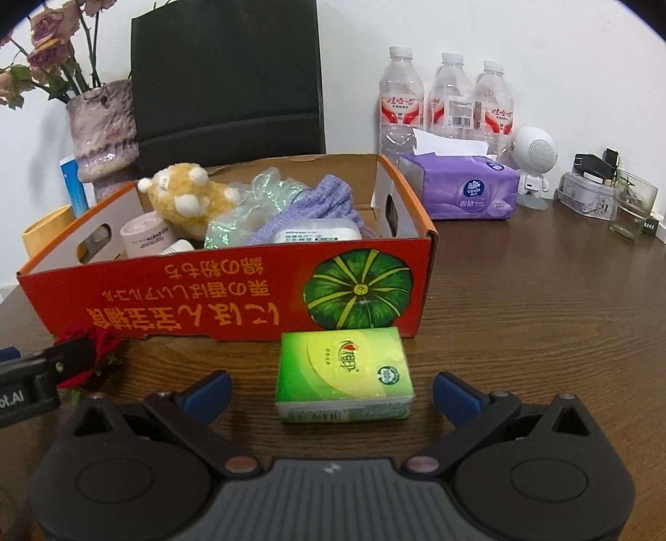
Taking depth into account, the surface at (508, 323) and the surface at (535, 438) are 162 mm apart.
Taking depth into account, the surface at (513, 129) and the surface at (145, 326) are 559 mm apart.
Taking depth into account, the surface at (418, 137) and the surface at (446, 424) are 341 mm apart.
